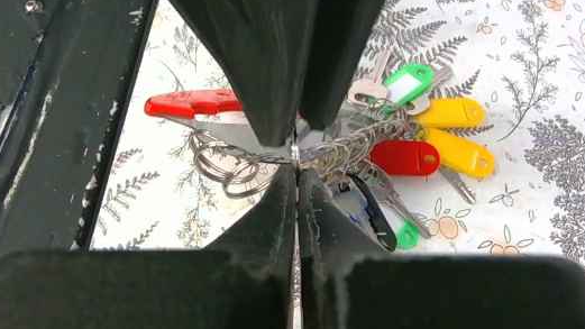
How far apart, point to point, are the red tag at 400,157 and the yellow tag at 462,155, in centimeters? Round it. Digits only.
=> 4
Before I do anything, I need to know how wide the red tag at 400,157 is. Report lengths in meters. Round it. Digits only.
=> 0.02
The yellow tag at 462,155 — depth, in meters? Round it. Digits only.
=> 0.26
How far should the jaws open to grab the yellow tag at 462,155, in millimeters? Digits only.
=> 21
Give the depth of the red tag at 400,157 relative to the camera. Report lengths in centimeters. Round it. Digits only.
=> 26
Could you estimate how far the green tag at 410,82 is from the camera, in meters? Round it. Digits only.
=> 0.29
